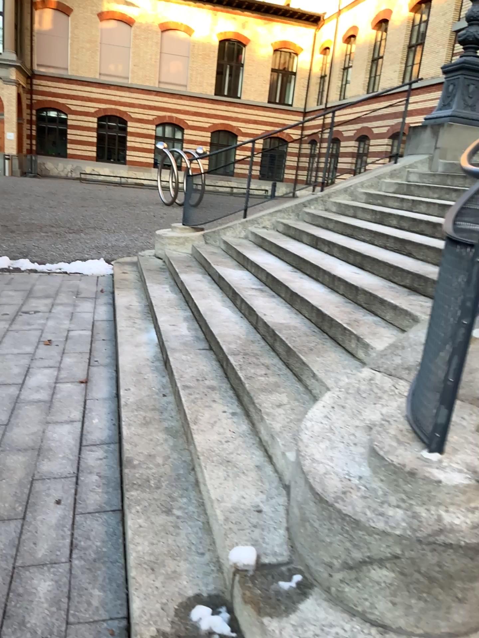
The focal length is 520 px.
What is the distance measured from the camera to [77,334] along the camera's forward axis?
15.1ft

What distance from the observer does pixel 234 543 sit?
76.1 inches

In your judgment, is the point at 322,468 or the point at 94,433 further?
the point at 94,433

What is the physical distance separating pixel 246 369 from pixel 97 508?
3.67 feet

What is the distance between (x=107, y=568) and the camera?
81.1 inches

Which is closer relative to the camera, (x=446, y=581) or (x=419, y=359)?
(x=446, y=581)

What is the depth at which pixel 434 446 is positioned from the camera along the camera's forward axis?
174 centimetres

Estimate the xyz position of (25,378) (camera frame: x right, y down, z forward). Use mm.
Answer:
(-1511, 473, 3699)

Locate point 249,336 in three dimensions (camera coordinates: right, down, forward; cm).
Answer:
(8, 17, 362)

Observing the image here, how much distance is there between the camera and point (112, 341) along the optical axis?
4.56 meters

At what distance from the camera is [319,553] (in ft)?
5.46

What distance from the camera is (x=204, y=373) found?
327 cm

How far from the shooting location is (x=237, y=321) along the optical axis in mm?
3938

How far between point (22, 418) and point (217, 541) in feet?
5.65

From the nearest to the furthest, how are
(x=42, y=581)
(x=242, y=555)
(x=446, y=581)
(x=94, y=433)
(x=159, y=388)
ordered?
(x=446, y=581) → (x=242, y=555) → (x=42, y=581) → (x=94, y=433) → (x=159, y=388)

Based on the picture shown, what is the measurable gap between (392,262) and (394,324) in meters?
0.94

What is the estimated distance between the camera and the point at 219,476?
2.25m

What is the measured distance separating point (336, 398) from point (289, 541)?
64 centimetres

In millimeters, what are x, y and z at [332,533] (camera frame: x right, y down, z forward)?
(289, 687, 1622)

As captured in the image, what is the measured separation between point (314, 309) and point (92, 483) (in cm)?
185

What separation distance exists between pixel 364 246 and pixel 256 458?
8.80ft

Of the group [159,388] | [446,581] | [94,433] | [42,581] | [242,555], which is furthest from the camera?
[159,388]
